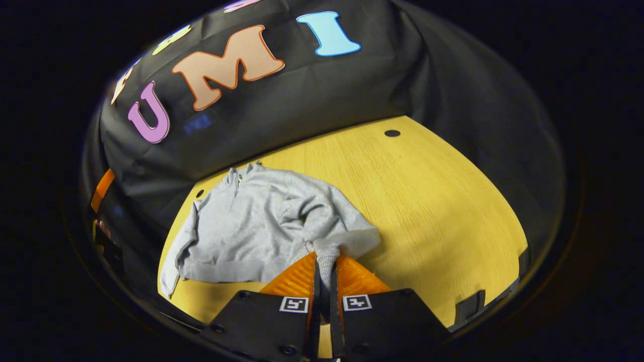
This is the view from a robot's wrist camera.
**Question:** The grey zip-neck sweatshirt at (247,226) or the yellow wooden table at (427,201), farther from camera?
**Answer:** The farther one is the grey zip-neck sweatshirt.

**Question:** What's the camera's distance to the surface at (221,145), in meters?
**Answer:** That's 0.559 m.

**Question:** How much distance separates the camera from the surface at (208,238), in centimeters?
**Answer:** 36.2 cm.

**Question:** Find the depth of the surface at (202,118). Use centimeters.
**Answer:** About 44.2 cm.

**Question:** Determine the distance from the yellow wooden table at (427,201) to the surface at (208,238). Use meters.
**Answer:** Estimated: 0.577 m.

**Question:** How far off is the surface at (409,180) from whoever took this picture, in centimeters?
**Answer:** Roughly 33.9 cm.

